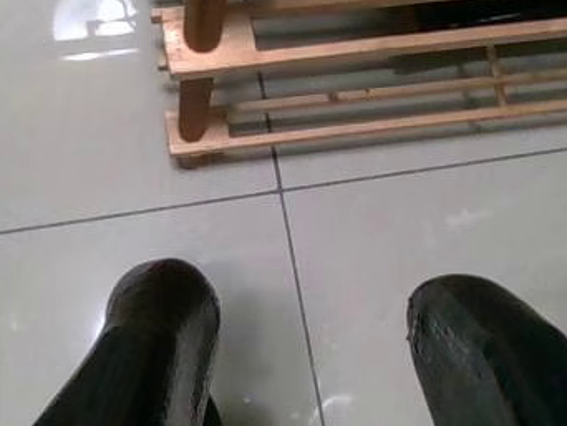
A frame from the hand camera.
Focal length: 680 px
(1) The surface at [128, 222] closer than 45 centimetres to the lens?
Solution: No
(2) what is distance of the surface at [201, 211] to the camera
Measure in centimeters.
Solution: 65.3
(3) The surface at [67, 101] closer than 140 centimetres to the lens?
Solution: Yes
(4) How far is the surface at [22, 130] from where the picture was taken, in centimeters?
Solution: 65.6
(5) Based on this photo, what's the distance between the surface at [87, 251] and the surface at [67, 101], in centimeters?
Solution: 15.3
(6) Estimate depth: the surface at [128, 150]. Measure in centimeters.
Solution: 66.2
